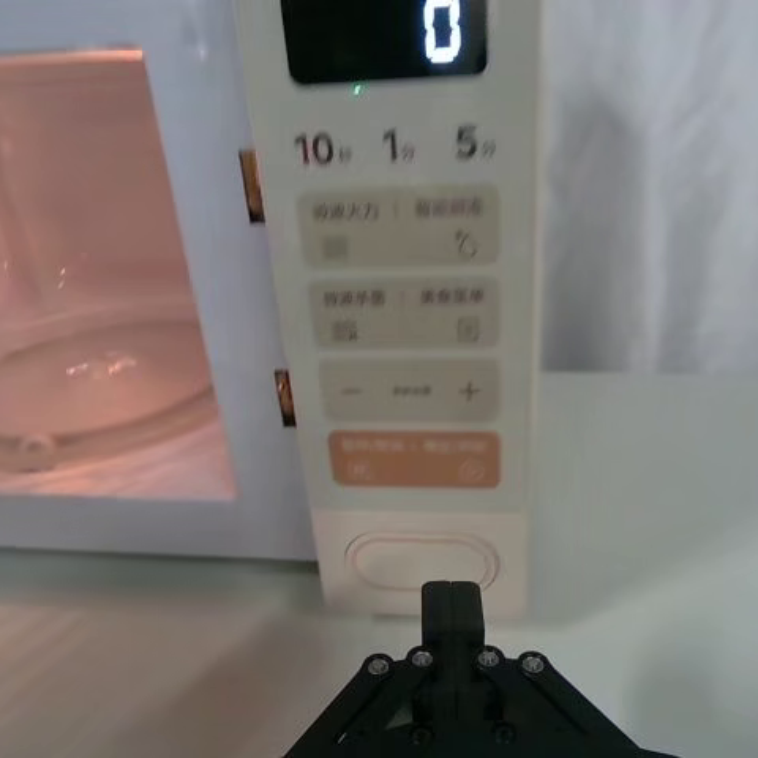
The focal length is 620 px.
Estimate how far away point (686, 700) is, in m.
0.226
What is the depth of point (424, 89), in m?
0.163
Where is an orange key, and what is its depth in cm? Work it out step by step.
Position in the image: (412, 460)
Opposite edges: (330, 458), (499, 460)
Apparent span = √((499 - 330)² + (460 - 458)²) = 169 px
Physical span ≈ 5.9 cm
Depth = focal length · physical span / apparent span = 620 · 5.9 / 169 = 21.6 cm
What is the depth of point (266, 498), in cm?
25.3
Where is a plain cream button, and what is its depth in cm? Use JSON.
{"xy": [424, 561], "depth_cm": 23.5}
